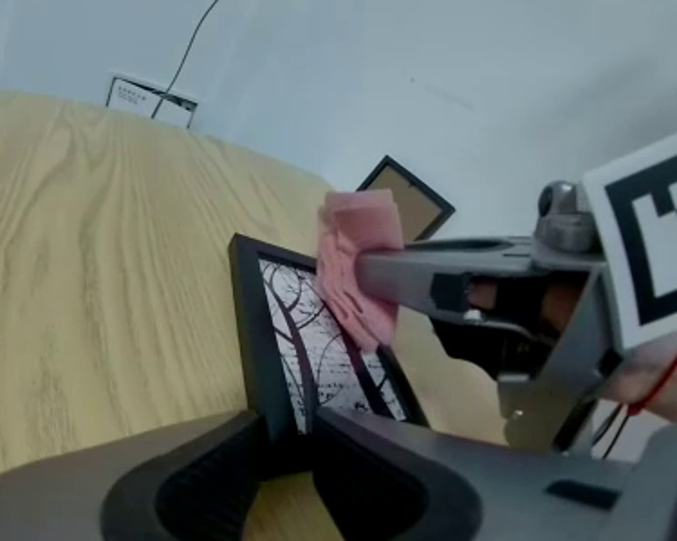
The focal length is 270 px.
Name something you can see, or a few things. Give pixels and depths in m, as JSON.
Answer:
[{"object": "cloth", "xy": [351, 253], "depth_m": 0.179}]

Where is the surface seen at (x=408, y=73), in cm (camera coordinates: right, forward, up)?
(13.8, 43.0, 34.8)

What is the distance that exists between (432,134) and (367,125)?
132 millimetres

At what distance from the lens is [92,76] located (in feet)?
1.635

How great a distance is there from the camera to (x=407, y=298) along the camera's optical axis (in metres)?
0.150

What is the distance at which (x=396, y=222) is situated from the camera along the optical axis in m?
0.172

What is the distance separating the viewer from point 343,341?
0.588 ft

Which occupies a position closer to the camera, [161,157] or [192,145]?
[161,157]

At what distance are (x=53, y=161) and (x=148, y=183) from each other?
0.083 metres

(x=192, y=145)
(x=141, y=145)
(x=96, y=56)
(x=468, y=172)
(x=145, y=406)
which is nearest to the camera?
(x=145, y=406)

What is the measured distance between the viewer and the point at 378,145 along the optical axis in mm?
474

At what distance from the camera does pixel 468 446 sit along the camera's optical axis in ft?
0.230

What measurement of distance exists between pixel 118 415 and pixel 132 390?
0.012 meters

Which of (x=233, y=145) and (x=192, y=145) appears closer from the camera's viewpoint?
(x=192, y=145)

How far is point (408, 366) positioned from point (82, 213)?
26.9 centimetres

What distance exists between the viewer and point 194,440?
68 mm

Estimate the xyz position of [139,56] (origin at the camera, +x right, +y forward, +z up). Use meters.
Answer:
(-0.553, 0.546, 0.654)

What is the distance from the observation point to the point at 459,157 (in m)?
0.390
